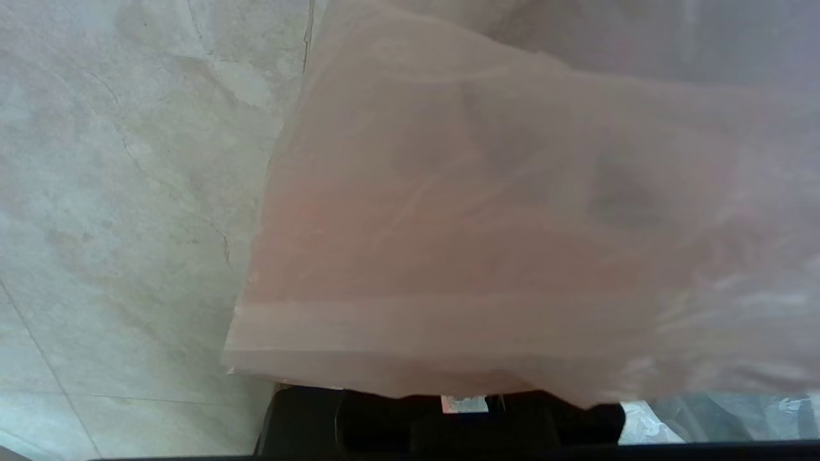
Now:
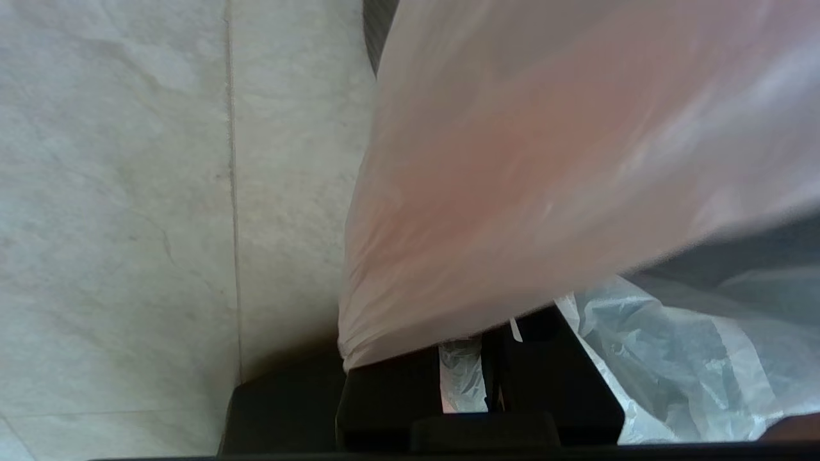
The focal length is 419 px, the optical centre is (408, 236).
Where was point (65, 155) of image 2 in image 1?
[144, 162]
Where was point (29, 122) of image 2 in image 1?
[117, 130]
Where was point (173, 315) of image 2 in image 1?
[226, 317]
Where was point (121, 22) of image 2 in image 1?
[209, 40]
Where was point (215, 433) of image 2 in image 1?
[253, 430]
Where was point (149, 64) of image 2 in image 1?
[230, 80]
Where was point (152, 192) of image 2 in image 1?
[218, 200]
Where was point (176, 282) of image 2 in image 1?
[231, 286]
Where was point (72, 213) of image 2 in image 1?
[144, 215]
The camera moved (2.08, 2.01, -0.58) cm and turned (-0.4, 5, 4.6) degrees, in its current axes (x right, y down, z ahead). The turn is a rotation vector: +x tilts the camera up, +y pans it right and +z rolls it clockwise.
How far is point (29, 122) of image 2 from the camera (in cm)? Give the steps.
Match in image 1: (117, 130)
Lens distortion: small
Corrected for the turn = (117, 130) rotated by (0.4, -5, -4.6) degrees = (50, 146)
Shift in y = 146 − 122 = 24 px
Pixels from centre = 146 − 236 = -90 px
Depth = (focal length × move down − pixels from centre × move ahead) / shift = (419 × 2.01 − (-90) × (-0.58)) / 24 = (842.19 − 52.2) / 24 = 789.99 / 24 = 32.9 cm
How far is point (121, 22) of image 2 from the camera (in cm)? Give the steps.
Match in image 1: (209, 40)
Lens distortion: small
Corrected for the turn = (209, 40) rotated by (0.4, -5, -4.6) degrees = (145, 46)
Shift in x = 145 − 121 = 24 px
Pixels from centre = 145 − 408 = -263 px
Depth = (focal length × move right − pixels from centre × move ahead) / shift = (419 × 2.08 − (-263) × (-0.58)) / 24 = (871.52 − 152.54) / 24 = 718.98 / 24 = 30.0 cm
